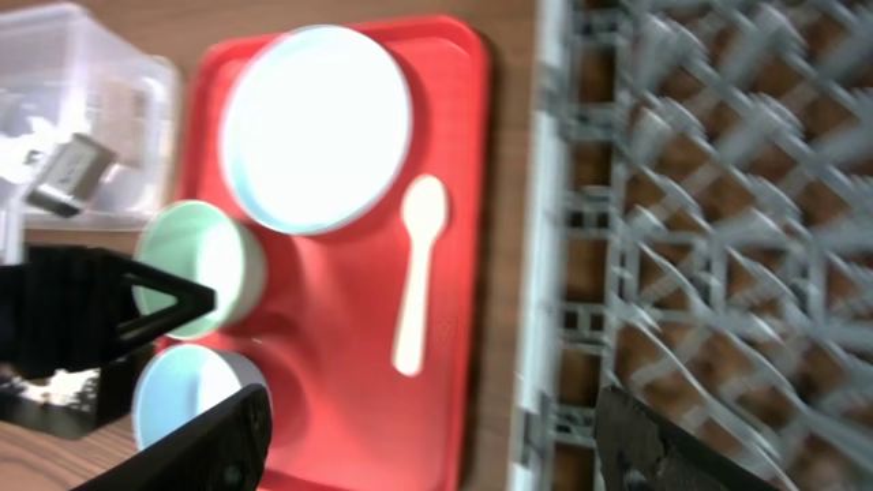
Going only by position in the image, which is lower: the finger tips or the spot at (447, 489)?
The spot at (447, 489)
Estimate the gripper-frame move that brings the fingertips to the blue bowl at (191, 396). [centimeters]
left: 22.6 / down: 22.8 / forward: 24.1
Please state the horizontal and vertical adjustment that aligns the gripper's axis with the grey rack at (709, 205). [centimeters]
right: 18.3 / down: 2.6
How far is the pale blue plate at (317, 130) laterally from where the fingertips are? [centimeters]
left: 10.6
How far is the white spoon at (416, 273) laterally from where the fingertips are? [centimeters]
left: 1.4
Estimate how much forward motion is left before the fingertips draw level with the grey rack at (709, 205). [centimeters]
20.5
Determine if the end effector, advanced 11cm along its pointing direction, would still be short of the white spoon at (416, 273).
Yes
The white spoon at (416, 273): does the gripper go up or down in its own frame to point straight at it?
down
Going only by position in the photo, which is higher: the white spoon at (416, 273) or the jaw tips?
The white spoon at (416, 273)
